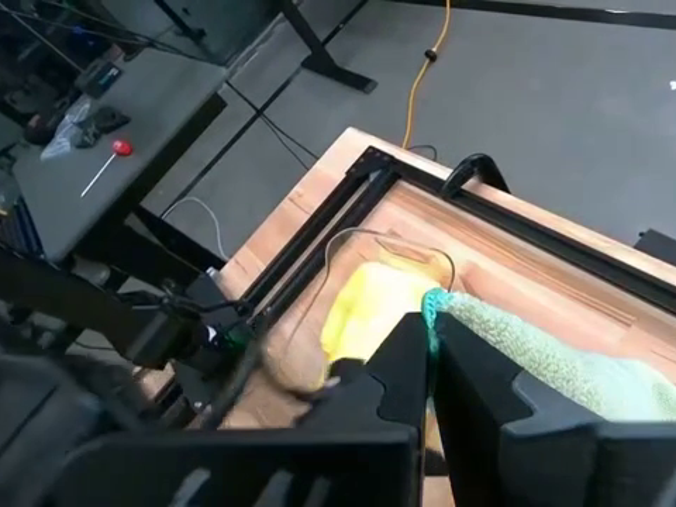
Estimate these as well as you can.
Of the surface at (326, 102) and the surface at (113, 278), the one farther from the camera is the surface at (326, 102).
Of the two, the surface at (61, 33) and the surface at (465, 119), the farther is the surface at (61, 33).
Relative to the camera, the surface at (357, 385) sits at a depth of 7 centimeters.
As far as I can tell, the surface at (603, 23) is 186 centimeters from the camera.
From the viewpoint of this photo, the surface at (116, 189) is 84 centimeters away.
